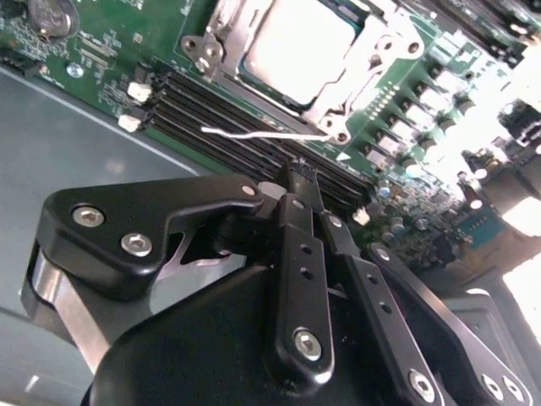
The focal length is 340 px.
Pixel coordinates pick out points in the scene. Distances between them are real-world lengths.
The straight-line distance between the spot at pixel [73, 19] and the spot at pixel [190, 224] is 14.3 centimetres.
The spot at pixel [418, 151] and the spot at pixel [82, 35] sit about 19.4 centimetres from each other.
The camera sees the spot at pixel [263, 157] at a depth of 20.2 centimetres.
Looking through the camera, the spot at pixel [82, 35] is about 17.4 centimetres away.
From the lens, the spot at pixel [73, 19] is about 16.6 centimetres away.
